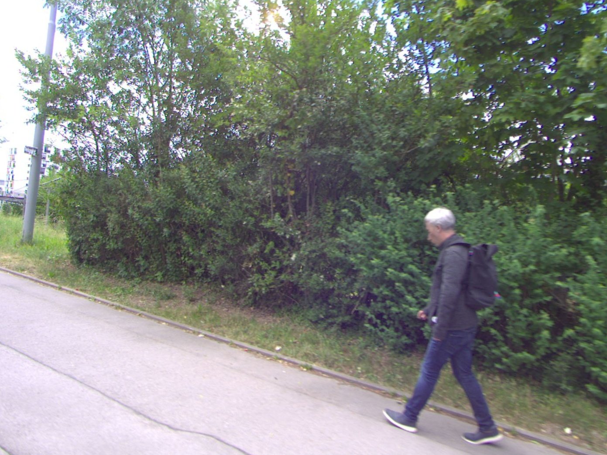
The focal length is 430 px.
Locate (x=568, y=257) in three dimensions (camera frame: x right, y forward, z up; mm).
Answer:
(2827, 4505, -309)

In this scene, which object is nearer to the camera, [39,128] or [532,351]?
[532,351]

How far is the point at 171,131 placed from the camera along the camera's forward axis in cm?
866

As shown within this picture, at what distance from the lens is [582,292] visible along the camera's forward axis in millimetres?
4302

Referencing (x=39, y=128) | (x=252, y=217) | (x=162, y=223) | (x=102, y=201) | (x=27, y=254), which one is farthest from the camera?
(x=39, y=128)

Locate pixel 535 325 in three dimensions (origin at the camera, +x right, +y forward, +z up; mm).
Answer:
(2506, 4542, -1016)

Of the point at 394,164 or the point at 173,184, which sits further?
the point at 173,184

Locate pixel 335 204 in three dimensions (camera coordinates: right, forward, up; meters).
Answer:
(0.49, 6.58, 0.34)

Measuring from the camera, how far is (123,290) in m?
7.69

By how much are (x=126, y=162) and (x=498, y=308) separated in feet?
26.6

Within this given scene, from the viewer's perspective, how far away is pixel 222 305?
23.4 feet

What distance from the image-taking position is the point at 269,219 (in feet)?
23.3

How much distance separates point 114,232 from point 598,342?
8.02 meters

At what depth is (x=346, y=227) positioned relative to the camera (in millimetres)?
5825

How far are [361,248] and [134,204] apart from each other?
4.87 metres

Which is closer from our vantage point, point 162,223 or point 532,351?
point 532,351

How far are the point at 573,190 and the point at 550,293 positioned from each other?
3075 millimetres

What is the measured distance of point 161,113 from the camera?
8.30 m

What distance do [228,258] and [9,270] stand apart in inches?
201

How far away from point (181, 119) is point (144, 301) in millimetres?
3592

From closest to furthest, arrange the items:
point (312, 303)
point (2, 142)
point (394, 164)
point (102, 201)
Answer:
point (394, 164), point (312, 303), point (102, 201), point (2, 142)

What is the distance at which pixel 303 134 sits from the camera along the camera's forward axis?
574 centimetres

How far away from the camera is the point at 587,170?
21.1ft
